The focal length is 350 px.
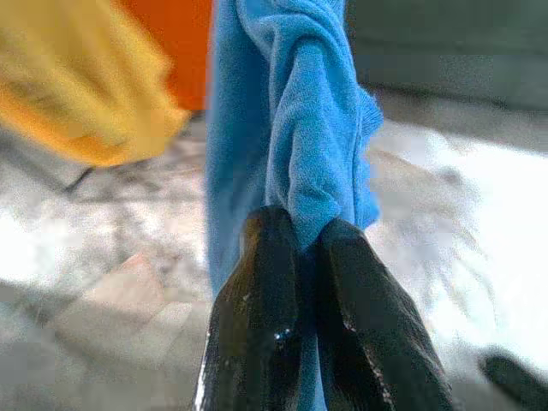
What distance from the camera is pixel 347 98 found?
0.10 m

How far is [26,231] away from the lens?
3.625 feet

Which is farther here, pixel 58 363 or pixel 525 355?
pixel 58 363

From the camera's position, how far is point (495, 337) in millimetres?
705

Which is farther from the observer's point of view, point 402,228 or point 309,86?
point 402,228

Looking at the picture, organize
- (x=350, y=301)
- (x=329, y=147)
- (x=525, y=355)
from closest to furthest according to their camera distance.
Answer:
(x=350, y=301), (x=329, y=147), (x=525, y=355)

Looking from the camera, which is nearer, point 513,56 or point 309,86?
point 309,86

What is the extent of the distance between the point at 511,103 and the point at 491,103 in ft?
0.16

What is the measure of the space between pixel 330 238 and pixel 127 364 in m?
0.93

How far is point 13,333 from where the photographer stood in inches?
36.33

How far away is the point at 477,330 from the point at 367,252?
31.72 inches

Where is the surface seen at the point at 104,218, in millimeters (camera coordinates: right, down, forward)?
(-529, 43, 1058)

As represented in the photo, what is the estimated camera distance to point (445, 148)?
0.95 metres

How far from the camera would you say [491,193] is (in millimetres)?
868

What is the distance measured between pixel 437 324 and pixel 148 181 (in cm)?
89.8

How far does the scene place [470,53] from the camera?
834 millimetres

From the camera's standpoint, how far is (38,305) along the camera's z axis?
37.55 inches

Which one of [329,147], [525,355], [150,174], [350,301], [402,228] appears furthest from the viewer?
[150,174]

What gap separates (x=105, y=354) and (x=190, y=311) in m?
0.24

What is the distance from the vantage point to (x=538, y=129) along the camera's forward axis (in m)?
0.93

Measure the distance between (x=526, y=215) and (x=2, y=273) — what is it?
4.789 feet

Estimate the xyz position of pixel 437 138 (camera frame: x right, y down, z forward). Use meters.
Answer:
(0.461, -0.189, 0.975)

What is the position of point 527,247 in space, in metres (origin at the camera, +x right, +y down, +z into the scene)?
(0.584, 0.100, 0.791)
